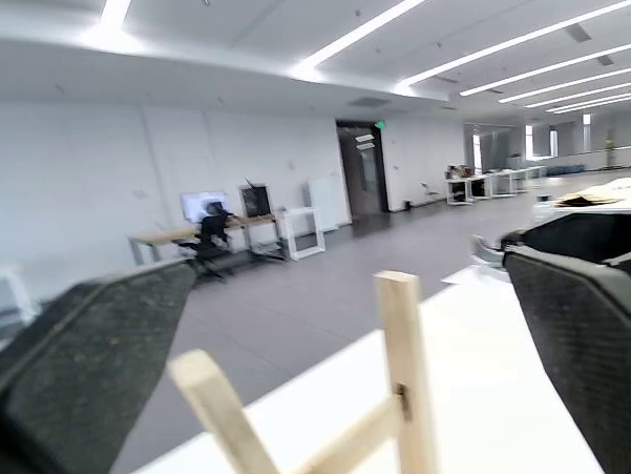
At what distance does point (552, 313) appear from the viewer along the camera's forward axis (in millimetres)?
72

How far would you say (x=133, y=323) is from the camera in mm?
66

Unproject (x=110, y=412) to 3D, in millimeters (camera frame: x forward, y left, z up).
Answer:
(58, 37, -32)

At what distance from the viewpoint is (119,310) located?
0.205 feet

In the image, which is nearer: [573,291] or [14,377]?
[14,377]

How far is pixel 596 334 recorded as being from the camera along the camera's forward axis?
0.059 metres

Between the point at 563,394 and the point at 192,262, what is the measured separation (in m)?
0.101

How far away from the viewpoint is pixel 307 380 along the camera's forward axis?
19.23 inches

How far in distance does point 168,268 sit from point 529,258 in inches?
3.65

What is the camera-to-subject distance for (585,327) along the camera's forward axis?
0.062m

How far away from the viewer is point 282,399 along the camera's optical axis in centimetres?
45.3

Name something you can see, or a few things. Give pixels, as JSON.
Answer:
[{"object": "crossbar", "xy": [342, 449]}]

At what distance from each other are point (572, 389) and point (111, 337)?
0.096 metres

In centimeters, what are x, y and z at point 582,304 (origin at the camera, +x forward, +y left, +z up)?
(6.2, -5.5, -1.4)

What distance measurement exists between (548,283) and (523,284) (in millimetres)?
11

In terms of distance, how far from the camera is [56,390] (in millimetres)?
49
